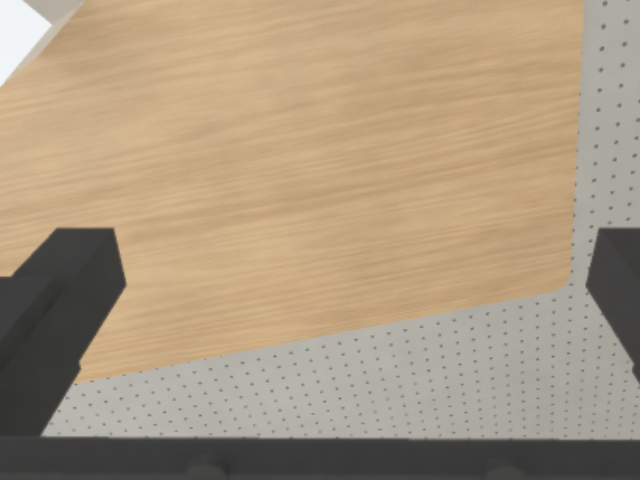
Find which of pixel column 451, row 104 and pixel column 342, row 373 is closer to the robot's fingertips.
pixel column 451, row 104

